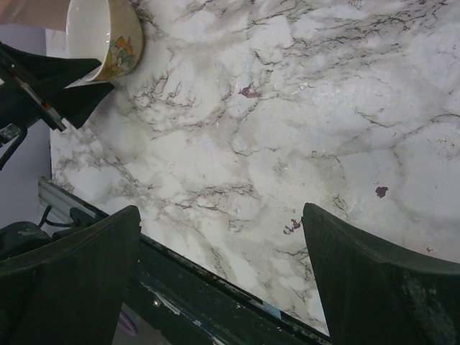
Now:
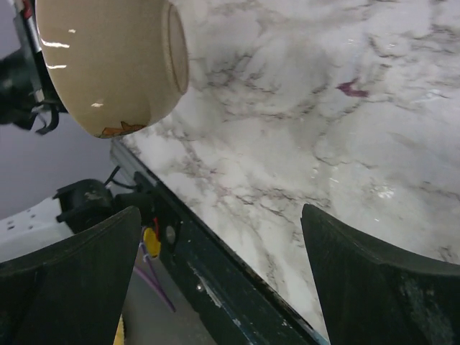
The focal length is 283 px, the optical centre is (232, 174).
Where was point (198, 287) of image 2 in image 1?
[155, 302]
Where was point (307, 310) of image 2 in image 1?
[253, 285]
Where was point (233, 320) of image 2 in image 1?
[194, 321]
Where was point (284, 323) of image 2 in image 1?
[238, 306]
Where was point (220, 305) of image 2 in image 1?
[179, 313]
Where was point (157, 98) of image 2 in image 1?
moved
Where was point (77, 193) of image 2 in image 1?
[9, 235]
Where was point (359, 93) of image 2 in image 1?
[255, 94]
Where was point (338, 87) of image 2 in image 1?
[239, 92]
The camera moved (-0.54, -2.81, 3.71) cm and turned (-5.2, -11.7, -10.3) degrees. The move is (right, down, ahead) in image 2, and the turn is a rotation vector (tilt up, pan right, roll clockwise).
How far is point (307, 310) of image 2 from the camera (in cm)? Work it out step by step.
In image 1: (253, 285)
Lens distortion: small
Without the rotation = (253, 285) rotated by (5.2, 11.7, 10.3) degrees = (293, 266)
Parallax in y = 266 - 310 = -44 px
Pixels from centre = 266 - 174 = 92 px
Depth = (focal length × move down - pixels from centre × move ahead) / parallax = (283 × (-2.81) - 92 × 3.71) / (-44) = (-795.23 - 341.32) / (-44) = -1136.55 / (-44) = 25.8 cm
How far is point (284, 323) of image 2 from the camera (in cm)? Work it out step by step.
In image 1: (238, 306)
Lens distortion: small
Without the rotation = (238, 306) rotated by (5.2, 11.7, 10.3) degrees = (274, 282)
Parallax in y = 282 - 323 = -41 px
Pixels from centre = 282 - 174 = 108 px
Depth = (focal length × move down - pixels from centre × move ahead) / parallax = (283 × (-2.81) - 108 × 3.71) / (-41) = (-795.23 - 400.68) / (-41) = -1195.91 / (-41) = 29.2 cm
